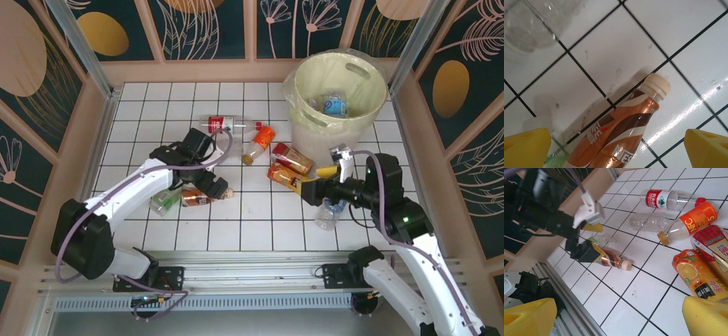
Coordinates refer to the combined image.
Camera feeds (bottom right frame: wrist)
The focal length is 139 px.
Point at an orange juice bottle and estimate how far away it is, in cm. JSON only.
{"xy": [694, 276], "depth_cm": 27.5}
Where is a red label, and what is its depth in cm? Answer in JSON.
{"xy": [652, 198], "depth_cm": 47.7}
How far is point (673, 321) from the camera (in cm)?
30.1
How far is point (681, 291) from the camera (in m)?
0.327
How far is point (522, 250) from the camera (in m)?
0.704
